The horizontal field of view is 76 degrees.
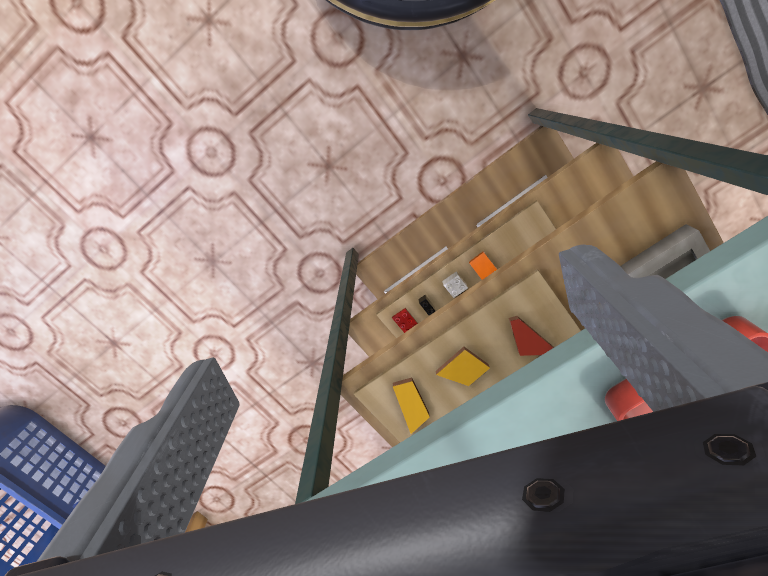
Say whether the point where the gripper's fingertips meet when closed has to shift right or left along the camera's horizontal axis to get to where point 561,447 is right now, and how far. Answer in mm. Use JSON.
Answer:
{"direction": "right", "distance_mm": 21}

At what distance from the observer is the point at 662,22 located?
3.548 ft

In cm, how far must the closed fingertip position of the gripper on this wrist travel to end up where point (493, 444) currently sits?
34.4

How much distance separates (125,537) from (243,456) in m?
1.584

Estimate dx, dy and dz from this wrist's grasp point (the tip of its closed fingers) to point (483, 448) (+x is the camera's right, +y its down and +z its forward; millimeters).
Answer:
(91, 136, 303)

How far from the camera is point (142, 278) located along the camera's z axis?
4.319 ft

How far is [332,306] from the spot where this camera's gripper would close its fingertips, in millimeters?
1205

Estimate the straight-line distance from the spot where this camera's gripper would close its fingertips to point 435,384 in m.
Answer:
0.612

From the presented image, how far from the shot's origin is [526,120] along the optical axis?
116.1 centimetres

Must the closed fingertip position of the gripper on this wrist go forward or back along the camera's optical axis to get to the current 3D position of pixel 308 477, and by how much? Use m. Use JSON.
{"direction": "forward", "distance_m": 0.398}

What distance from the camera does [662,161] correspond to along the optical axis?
62.1 cm

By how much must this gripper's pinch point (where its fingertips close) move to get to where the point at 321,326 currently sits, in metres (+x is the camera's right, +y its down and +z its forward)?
(-0.176, 0.094, 1.220)

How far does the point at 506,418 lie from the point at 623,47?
3.348ft

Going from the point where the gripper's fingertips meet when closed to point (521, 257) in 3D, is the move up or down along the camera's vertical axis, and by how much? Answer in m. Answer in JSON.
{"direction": "up", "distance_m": 0.056}

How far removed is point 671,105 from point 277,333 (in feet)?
3.751

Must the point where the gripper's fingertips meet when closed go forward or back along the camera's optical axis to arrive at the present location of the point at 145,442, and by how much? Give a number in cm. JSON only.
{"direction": "back", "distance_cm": 3.4}

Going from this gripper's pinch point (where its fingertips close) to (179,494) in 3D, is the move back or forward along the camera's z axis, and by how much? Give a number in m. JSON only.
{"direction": "back", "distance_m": 0.035}

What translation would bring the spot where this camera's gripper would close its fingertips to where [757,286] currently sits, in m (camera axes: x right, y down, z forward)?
(0.298, -0.015, 0.239)

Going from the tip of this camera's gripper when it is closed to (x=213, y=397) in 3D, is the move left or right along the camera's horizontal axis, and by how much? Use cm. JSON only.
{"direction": "left", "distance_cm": 5.3}

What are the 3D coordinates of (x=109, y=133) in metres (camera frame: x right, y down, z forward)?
(-0.653, -0.367, 1.169)
